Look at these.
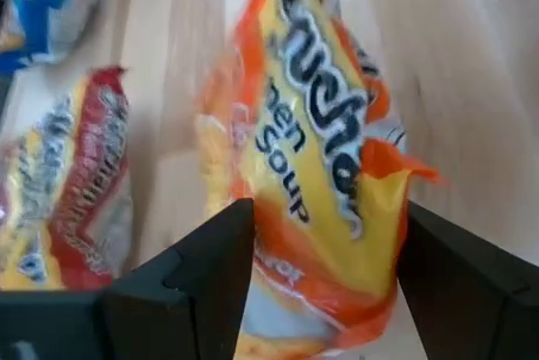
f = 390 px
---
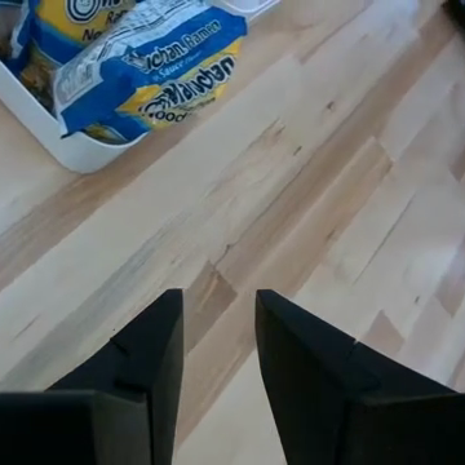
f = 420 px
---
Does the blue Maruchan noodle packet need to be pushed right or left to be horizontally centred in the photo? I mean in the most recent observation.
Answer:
Right.
